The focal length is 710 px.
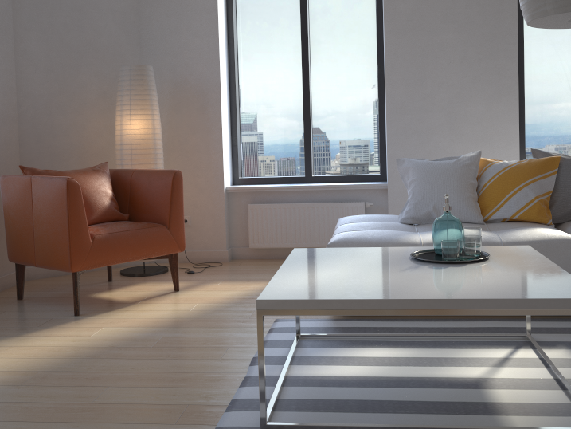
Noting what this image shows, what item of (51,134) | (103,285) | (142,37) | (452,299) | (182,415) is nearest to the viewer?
(452,299)

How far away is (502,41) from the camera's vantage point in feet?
17.3

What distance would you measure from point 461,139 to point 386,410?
331 centimetres

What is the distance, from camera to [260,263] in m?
5.62

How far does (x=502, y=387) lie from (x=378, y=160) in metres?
3.45

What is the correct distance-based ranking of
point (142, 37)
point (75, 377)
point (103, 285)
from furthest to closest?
1. point (142, 37)
2. point (103, 285)
3. point (75, 377)

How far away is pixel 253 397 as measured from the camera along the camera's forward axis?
266cm

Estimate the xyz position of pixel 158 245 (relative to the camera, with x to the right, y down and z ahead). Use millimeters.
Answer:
(-800, 191, 4456)

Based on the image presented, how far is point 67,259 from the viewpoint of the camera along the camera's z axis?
13.1 feet

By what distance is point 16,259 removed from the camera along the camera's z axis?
14.5ft

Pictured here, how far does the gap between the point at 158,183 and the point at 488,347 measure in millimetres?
2383

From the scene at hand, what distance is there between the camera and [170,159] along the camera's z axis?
5696 millimetres

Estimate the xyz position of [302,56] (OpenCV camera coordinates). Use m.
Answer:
(0.14, -1.31, 5.81)

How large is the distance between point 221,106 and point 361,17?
1.41 m

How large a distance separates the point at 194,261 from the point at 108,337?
2.17 metres

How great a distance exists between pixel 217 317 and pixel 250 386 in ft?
3.85

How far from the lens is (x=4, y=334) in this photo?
12.2 ft

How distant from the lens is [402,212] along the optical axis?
14.5 feet

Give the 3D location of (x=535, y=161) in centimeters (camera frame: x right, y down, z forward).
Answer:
(152, -32, 428)

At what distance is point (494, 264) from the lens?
9.22ft

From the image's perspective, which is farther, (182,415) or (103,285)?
(103,285)

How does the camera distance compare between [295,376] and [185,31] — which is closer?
[295,376]
